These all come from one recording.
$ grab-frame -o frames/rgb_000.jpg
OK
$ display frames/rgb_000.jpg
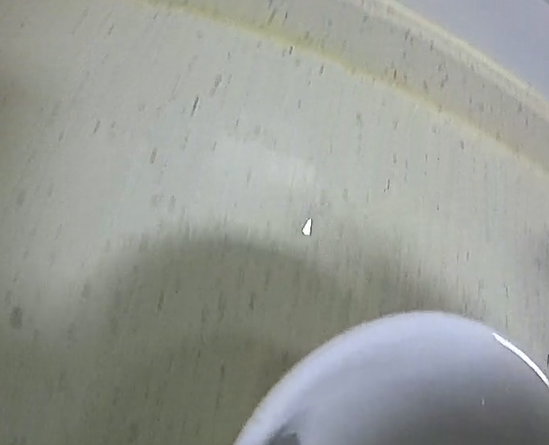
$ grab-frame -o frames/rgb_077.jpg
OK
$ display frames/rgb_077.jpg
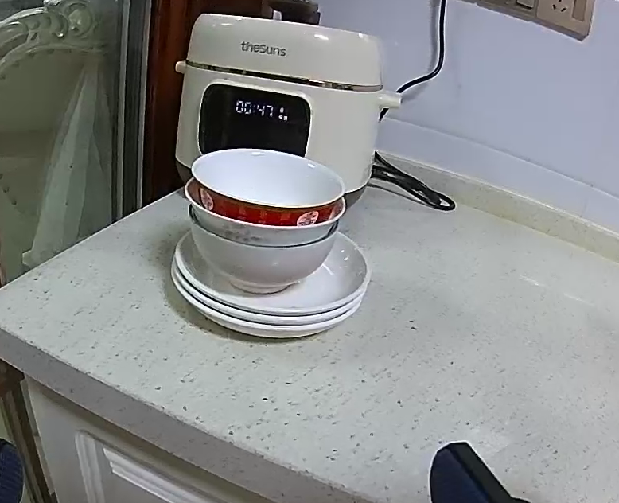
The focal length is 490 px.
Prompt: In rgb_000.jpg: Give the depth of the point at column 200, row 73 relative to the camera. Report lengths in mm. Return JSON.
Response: {"answer_mm": 178}

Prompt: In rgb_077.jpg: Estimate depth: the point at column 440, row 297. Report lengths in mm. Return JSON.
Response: {"answer_mm": 418}

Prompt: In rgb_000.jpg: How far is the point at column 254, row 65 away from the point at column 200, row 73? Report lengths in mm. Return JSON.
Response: {"answer_mm": 26}

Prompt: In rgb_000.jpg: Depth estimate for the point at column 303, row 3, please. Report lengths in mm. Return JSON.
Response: {"answer_mm": 206}

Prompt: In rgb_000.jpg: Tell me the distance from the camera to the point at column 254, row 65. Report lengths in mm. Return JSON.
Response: {"answer_mm": 193}

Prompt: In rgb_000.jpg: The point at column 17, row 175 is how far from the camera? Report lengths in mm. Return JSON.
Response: {"answer_mm": 126}

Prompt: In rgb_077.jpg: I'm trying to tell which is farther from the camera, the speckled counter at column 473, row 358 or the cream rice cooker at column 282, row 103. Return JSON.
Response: {"answer": "cream rice cooker"}

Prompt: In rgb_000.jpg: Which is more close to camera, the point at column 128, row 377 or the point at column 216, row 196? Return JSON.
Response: {"answer": "point at column 128, row 377"}

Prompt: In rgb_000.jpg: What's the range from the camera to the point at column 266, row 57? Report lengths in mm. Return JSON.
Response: {"answer_mm": 199}

